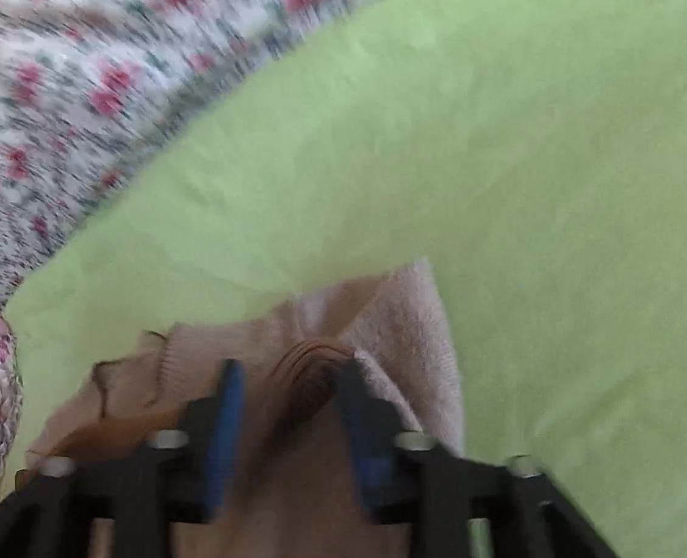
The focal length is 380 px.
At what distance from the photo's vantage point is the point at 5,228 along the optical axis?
1.171ft

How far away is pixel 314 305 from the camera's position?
0.19 meters

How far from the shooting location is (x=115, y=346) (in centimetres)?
32.3

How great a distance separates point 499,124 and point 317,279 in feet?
0.46

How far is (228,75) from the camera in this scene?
0.27 meters

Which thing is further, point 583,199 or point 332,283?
point 332,283

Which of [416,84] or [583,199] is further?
[416,84]

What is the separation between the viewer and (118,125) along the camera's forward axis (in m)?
0.27

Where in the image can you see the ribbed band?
(311,359)

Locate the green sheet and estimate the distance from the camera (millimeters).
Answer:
(476, 146), 185 millimeters

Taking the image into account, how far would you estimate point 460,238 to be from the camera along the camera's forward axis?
0.557ft

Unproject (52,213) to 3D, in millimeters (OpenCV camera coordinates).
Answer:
(-352, -82, 355)

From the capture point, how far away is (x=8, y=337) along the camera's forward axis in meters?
0.46

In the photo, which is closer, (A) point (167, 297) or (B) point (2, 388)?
(A) point (167, 297)

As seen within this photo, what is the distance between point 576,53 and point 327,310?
21.5cm

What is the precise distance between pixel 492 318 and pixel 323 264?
0.365ft

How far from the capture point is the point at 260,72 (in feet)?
0.88

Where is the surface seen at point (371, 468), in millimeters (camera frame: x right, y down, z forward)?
(7, 41, 74)

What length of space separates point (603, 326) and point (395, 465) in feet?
0.30
